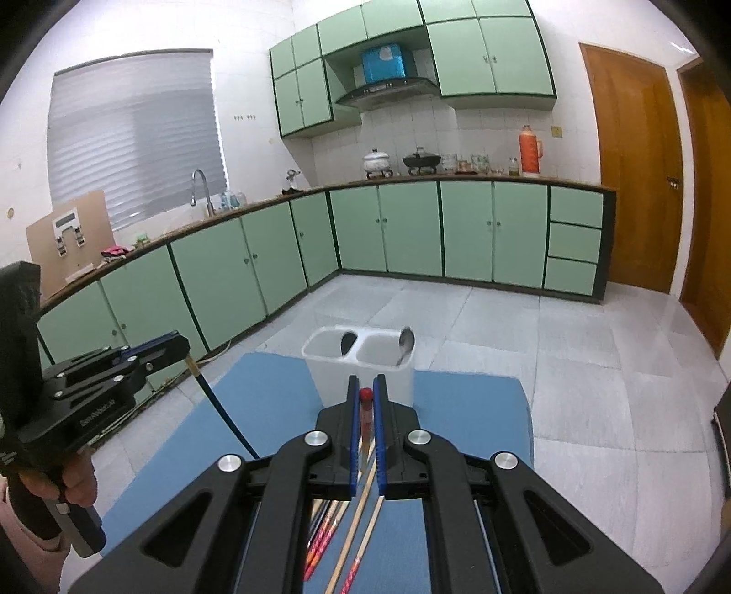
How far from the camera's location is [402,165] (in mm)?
2241

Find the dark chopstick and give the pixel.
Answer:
(224, 411)

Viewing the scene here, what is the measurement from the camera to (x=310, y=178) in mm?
2649

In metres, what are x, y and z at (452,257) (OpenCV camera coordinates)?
(0.609, -0.377, 1.881)

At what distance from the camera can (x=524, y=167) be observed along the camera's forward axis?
139.2 centimetres

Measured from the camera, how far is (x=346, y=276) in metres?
2.422

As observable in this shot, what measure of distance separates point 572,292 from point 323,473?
200.2 cm

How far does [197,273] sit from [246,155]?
127.8cm

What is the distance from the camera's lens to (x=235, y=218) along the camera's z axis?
1.476 meters

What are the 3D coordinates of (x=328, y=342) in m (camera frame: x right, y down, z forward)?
(-0.055, 0.047, 0.417)

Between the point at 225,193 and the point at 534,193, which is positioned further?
the point at 225,193

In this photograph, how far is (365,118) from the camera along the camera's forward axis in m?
2.164

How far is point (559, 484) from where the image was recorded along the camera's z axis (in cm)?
60.3

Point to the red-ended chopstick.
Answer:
(365,411)

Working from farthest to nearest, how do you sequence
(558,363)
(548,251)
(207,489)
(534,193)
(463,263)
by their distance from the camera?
(463,263), (548,251), (534,193), (558,363), (207,489)

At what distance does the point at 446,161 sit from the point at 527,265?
2.870ft

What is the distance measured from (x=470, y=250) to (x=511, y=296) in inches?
16.44

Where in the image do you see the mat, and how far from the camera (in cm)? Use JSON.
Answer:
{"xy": [465, 420], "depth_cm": 37.5}

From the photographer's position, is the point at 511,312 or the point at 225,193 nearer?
the point at 511,312

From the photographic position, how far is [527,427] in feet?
1.103

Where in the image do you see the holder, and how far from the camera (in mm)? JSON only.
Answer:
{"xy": [319, 365], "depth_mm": 369}
